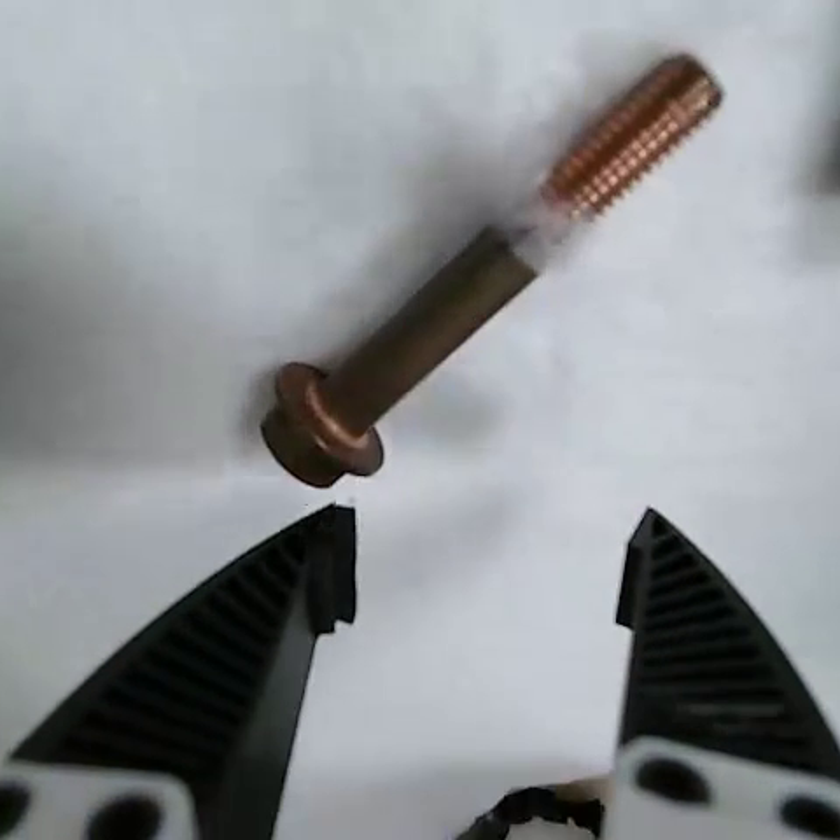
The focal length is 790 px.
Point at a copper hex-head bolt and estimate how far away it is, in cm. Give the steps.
Position in the image: (319, 427)
Edge pixels: (283, 465), (690, 58)
Span in the image = sqrt((690 - 283)^2 + (465 - 58)^2) = 576 px
True span: about 8.0 cm
Distance from the camera = focal length * true span / span in the image = 790 * 8.0 / 576 = 11.0 cm
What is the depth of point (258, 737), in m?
0.091
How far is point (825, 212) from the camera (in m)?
0.121
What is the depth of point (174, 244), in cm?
11.0
